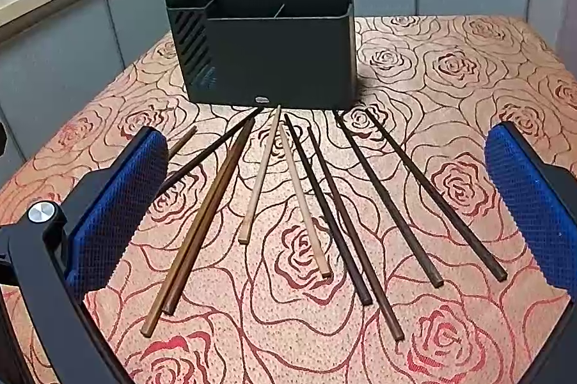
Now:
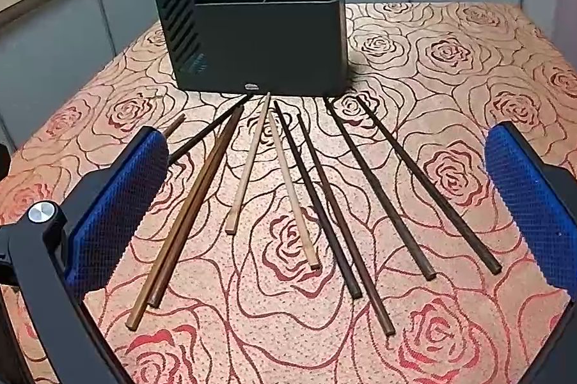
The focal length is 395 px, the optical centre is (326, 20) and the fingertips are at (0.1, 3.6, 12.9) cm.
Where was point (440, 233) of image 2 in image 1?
[447, 242]
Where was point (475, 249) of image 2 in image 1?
[481, 257]
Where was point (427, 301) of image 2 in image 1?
[435, 308]
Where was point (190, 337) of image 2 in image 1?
[204, 343]
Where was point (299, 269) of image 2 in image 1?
[310, 277]
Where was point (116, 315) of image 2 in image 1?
[131, 323]
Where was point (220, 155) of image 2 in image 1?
[232, 167]
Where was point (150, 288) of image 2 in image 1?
[164, 296]
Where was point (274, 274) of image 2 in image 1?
[287, 282]
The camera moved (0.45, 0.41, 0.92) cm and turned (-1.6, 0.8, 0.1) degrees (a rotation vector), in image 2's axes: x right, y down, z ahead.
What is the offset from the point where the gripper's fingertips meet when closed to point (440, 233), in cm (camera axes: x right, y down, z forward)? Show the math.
Match in image 1: (447, 242)
Lens distortion: too large to triangulate
Depth ≈ 25.1 cm
Right of the camera ≈ 8.4 cm
Down from the camera ≈ 15.7 cm
Offset = (right, down, depth) - fingertips = (8.4, 15.7, 25.1) - (0.1, 3.6, 12.9) = (8.3, 12.1, 12.2) cm
Between the fingers? no
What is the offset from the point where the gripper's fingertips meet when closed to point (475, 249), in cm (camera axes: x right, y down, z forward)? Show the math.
Match in image 1: (481, 257)
Lens distortion: too large to triangulate
Depth ≈ 22.9 cm
Right of the camera ≈ 10.5 cm
Down from the camera ≈ 16.1 cm
Offset = (right, down, depth) - fingertips = (10.5, 16.1, 22.9) - (0.1, 3.6, 12.9) = (10.4, 12.5, 10.0) cm
Between the fingers? no
